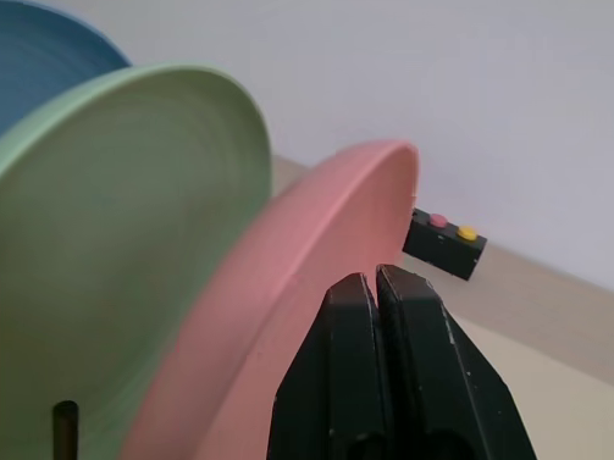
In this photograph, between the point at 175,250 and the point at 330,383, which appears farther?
the point at 175,250

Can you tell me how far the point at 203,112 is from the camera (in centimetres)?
18.7

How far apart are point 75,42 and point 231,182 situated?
9.0 cm

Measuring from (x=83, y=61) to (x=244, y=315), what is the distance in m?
0.185

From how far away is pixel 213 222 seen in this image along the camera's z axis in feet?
0.760

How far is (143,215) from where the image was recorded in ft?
0.615

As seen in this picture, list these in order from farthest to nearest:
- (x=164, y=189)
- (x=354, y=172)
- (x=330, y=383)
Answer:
(x=164, y=189) → (x=354, y=172) → (x=330, y=383)

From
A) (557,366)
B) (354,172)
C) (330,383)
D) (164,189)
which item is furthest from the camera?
(557,366)

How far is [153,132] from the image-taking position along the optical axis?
0.168m

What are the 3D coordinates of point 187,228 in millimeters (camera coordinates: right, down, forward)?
(-53, 0, 216)

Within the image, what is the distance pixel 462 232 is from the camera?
0.499 m

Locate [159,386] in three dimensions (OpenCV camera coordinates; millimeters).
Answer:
(-28, 30, 90)

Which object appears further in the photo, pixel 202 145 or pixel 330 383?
pixel 202 145

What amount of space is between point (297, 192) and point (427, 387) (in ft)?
0.210

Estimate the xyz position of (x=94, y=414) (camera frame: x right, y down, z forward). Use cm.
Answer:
(-8.6, 7.5, 19.3)

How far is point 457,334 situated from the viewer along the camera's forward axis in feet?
0.232

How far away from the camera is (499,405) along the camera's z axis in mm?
61

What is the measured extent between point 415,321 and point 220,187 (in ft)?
0.548

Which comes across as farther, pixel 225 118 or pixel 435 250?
pixel 435 250

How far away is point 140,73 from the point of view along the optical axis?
0.138 m

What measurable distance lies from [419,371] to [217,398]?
4.2cm

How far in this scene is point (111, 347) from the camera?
193 millimetres
